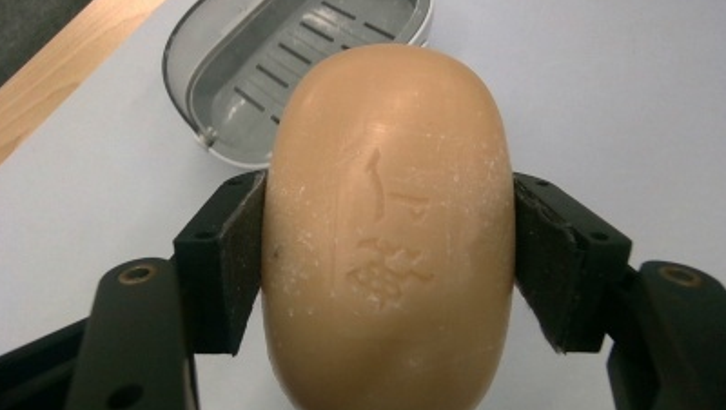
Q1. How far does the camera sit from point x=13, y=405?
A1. roughly 59 mm

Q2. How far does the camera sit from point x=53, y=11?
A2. roughly 1041 mm

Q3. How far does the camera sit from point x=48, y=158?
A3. roughly 225 mm

